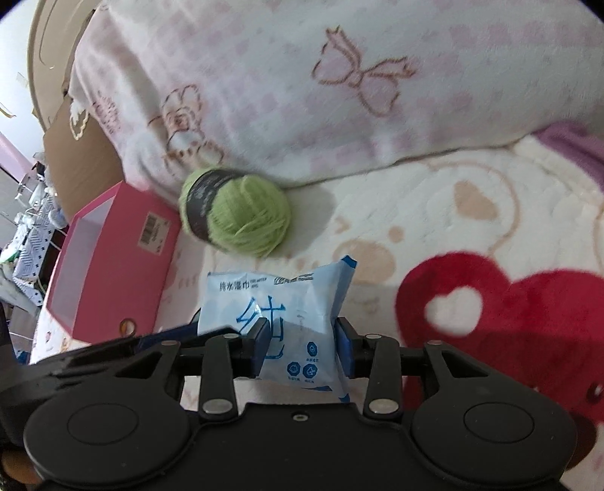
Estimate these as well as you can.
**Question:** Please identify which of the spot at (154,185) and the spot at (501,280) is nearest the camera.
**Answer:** the spot at (501,280)

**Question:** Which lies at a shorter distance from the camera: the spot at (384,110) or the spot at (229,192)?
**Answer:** the spot at (384,110)

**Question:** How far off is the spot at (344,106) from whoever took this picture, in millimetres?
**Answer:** 188 mm

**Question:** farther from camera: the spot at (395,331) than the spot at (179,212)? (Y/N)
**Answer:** N

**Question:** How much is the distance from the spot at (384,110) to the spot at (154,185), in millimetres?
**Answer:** 294 mm

